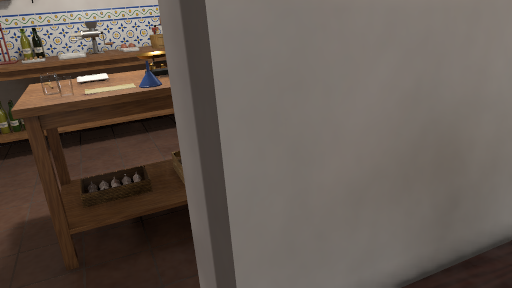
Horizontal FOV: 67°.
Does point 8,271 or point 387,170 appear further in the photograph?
point 8,271

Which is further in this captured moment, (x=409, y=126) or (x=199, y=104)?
(x=409, y=126)

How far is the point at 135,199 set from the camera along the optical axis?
2191 mm

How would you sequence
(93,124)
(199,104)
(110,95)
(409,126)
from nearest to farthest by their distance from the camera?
(199,104) < (409,126) < (110,95) < (93,124)

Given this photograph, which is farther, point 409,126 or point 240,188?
point 409,126

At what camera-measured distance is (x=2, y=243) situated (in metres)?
2.26

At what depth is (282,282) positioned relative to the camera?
1.676ft

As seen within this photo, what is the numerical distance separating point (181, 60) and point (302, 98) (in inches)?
6.92

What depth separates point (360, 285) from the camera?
0.58 m

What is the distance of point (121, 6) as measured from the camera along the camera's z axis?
163.57 inches

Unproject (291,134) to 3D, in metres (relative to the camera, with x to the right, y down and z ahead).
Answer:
(0.041, -0.011, 0.450)

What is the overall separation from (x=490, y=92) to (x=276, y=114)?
35.4cm

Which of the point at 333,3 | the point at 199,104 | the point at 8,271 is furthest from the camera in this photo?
the point at 8,271

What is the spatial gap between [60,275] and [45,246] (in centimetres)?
34.7

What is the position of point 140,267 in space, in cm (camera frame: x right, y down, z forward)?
(-58.6, 62.6, 195.6)

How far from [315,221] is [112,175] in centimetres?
212.1

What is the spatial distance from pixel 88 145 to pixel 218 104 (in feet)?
12.63

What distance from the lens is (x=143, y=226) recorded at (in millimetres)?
2331

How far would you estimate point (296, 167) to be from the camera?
1.532 feet

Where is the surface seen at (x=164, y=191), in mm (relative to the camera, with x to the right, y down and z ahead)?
(-536, 278, 2261)

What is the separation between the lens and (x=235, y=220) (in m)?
0.45

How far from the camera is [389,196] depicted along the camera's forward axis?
21.53 inches

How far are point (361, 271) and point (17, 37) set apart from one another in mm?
4336
